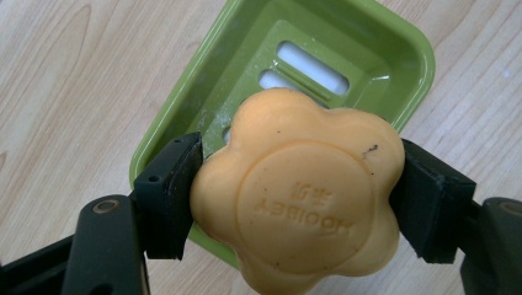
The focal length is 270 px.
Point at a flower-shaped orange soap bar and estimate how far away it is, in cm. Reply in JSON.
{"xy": [292, 187], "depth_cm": 6.0}
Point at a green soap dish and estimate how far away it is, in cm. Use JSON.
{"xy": [345, 37], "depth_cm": 12.5}
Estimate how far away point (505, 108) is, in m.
0.14
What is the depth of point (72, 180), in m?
0.15
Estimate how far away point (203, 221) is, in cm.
6.8
